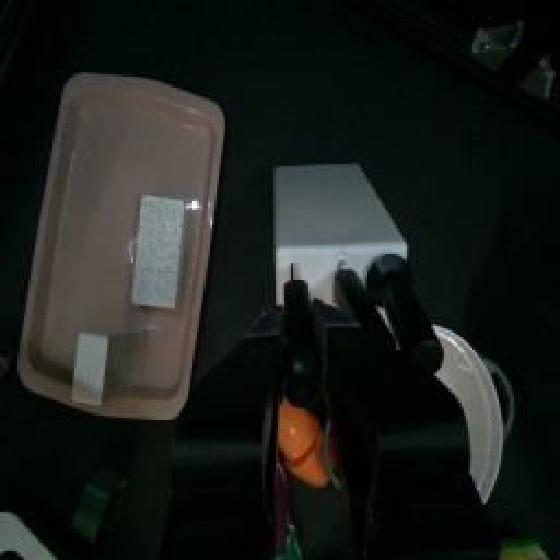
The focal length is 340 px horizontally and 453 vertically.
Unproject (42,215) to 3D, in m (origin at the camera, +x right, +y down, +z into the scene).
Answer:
(-0.214, -0.042, 0.304)

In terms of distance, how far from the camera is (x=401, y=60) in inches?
13.24

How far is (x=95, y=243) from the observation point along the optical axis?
312 millimetres

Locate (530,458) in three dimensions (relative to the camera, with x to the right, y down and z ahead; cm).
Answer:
(22.6, 12.3, 30.9)

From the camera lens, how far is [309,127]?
1.078 ft

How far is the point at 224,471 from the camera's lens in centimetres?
7.0

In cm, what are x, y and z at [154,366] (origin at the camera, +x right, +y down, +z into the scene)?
(-11.4, 5.9, 30.5)

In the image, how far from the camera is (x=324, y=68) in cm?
33.4

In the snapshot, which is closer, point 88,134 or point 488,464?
point 488,464

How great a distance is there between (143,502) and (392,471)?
293 mm

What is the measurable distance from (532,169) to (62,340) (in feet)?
1.500

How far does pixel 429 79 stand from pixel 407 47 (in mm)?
33

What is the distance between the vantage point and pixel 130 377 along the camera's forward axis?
0.921 ft

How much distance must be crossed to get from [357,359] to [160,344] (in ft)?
0.819

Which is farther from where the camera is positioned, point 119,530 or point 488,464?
point 119,530

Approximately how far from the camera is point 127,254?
0.312 metres

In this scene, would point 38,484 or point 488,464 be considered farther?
point 38,484

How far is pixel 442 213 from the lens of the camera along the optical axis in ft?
1.067

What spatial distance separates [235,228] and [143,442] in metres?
0.165

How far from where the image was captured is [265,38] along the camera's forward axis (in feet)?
1.101

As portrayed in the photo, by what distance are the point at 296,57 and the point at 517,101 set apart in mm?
217
